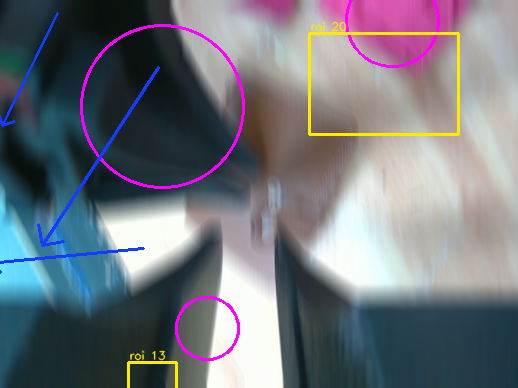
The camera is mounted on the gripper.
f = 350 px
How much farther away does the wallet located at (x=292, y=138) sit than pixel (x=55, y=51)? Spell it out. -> one hundred two millimetres
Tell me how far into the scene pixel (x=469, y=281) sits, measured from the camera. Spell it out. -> one hundred seventy-one millimetres
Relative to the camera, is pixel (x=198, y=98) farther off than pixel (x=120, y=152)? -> yes
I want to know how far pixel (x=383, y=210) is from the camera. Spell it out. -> one hundred eighty-two millimetres
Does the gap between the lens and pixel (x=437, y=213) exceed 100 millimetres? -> yes
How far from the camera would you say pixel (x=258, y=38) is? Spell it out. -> one hundred ninety-one millimetres
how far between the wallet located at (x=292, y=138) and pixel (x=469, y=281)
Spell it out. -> one hundred thirteen millimetres
